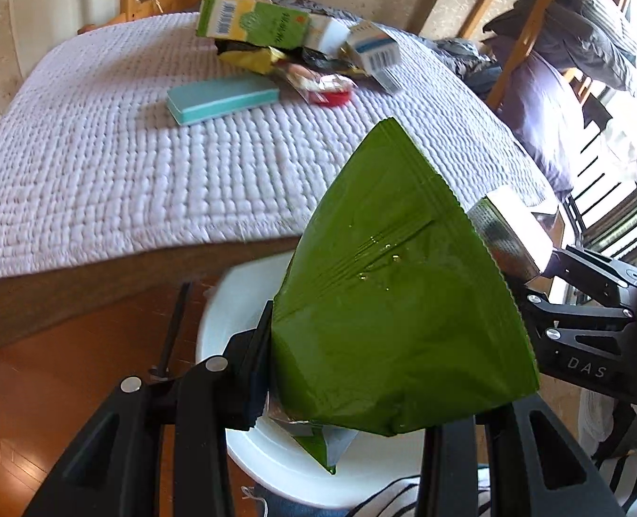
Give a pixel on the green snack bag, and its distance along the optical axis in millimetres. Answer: (x=397, y=288), 70 millimeters
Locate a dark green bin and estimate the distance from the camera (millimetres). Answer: I can't spot any dark green bin.
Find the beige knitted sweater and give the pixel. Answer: I can't find the beige knitted sweater in this picture.
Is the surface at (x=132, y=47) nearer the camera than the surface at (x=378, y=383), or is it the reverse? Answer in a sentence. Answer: The surface at (x=378, y=383) is the nearer one.
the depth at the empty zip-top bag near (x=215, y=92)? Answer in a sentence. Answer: This image doesn't seem to have an empty zip-top bag in it.
